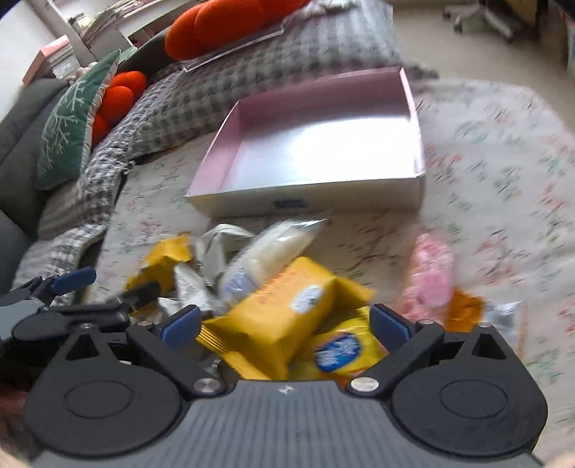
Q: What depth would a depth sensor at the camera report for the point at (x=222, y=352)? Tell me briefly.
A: That's 0.159m.
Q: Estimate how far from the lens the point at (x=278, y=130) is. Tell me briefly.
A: I'd estimate 0.360m.
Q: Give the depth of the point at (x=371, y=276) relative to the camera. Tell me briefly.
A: Close to 0.214m.
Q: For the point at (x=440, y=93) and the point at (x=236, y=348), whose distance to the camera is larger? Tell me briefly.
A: The point at (x=440, y=93) is further.
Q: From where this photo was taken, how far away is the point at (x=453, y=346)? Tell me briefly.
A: About 0.074m.
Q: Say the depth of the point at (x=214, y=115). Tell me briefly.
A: Its depth is about 0.422m.
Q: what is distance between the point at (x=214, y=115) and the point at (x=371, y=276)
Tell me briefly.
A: They're about 0.383m apart.
